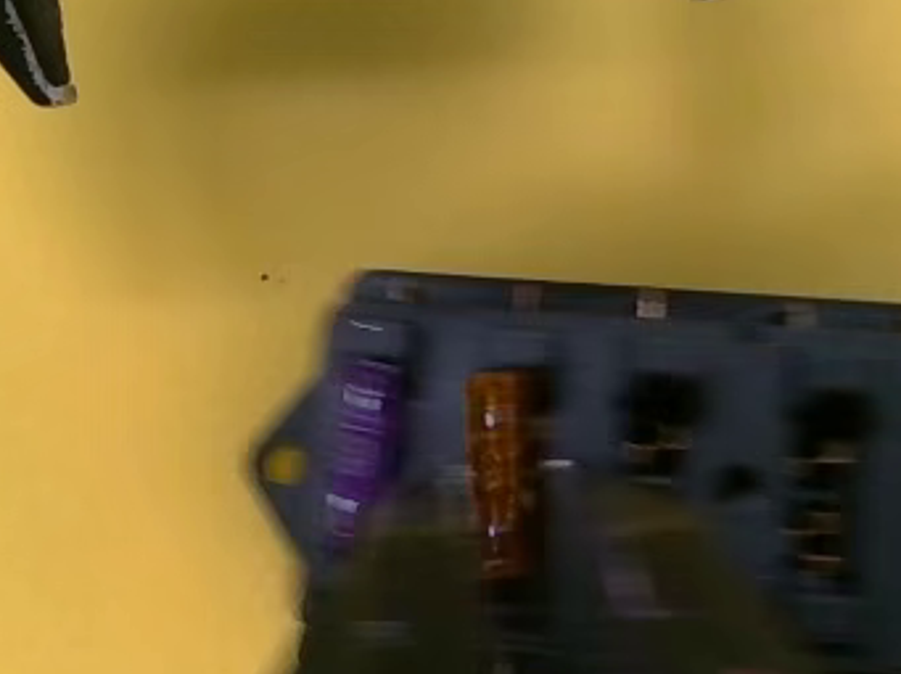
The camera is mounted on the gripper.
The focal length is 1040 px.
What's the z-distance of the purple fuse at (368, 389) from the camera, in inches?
Roughly 4.3 inches

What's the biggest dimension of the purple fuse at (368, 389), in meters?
Roughly 0.018 meters

